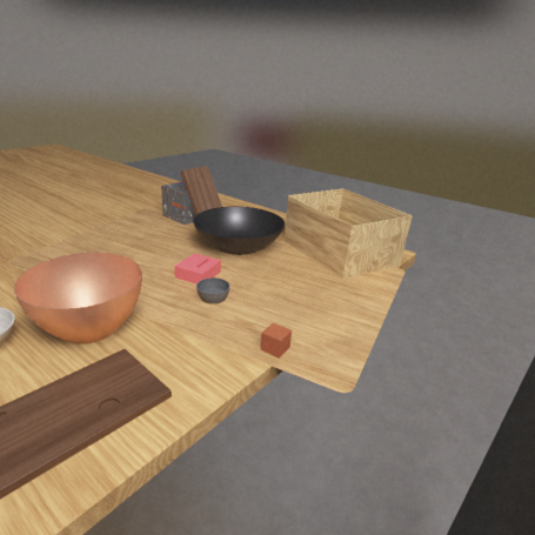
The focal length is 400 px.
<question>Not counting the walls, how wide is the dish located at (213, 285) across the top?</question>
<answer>51 millimeters</answer>
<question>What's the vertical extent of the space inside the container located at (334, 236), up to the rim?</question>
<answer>101 millimeters</answer>
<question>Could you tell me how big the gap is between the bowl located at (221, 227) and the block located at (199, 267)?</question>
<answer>38 millimeters</answer>
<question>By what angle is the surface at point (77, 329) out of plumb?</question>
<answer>25 degrees</answer>
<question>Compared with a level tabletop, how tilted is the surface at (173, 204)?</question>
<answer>90 degrees</answer>
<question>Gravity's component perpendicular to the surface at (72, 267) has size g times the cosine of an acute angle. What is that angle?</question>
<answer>76 degrees</answer>
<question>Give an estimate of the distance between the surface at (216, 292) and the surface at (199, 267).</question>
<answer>64 millimeters</answer>
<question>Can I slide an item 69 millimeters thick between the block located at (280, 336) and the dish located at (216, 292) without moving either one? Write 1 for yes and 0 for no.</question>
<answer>1</answer>
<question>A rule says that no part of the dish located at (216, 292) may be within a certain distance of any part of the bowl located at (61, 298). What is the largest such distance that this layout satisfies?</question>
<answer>99 millimeters</answer>
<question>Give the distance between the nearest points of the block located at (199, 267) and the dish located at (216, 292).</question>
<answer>15 millimeters</answer>
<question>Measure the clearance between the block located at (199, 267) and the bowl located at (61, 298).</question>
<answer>116 millimeters</answer>
